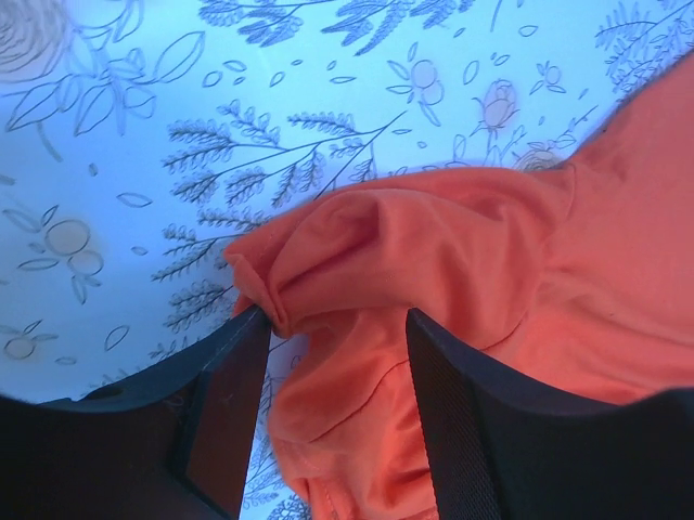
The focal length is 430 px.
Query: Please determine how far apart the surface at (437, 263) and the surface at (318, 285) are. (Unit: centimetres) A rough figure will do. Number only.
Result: 4
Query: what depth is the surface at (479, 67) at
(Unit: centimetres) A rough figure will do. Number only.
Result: 17
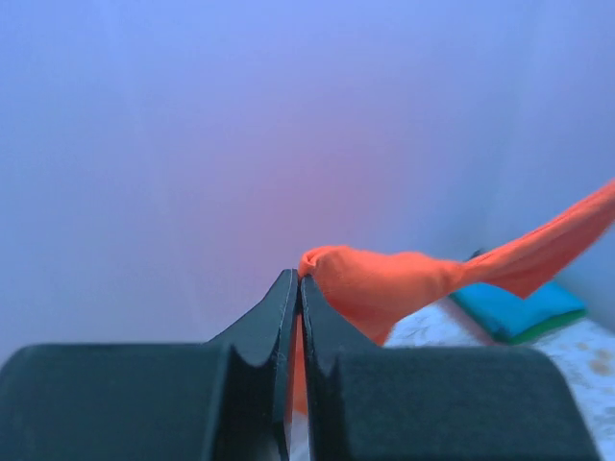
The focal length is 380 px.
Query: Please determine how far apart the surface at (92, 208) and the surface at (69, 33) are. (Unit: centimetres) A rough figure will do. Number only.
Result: 21
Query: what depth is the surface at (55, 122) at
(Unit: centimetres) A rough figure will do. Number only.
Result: 44
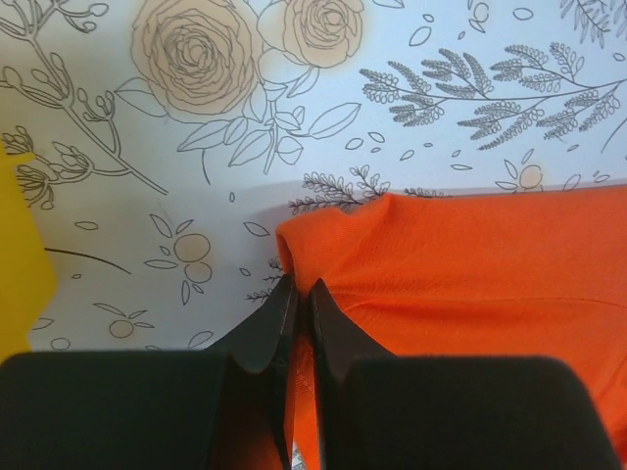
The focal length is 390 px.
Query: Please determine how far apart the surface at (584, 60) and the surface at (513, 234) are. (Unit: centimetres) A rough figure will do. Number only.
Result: 7
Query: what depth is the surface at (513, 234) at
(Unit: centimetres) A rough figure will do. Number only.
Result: 16
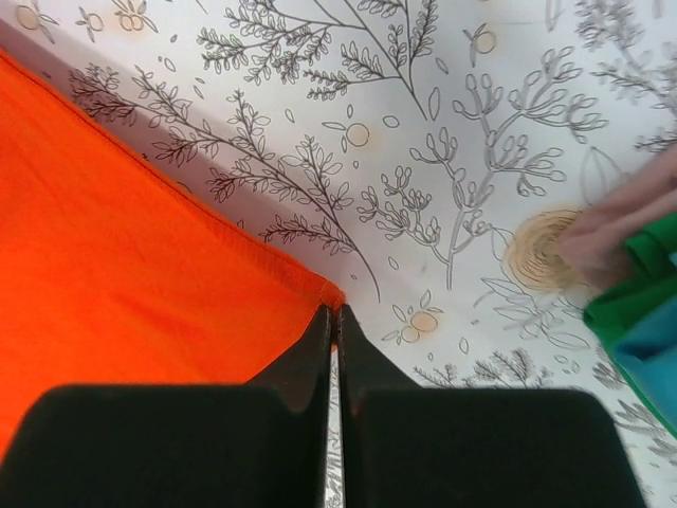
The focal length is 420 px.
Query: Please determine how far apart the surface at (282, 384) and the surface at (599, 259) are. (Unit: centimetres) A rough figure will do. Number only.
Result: 13
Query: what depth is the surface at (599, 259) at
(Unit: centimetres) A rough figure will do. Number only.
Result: 15
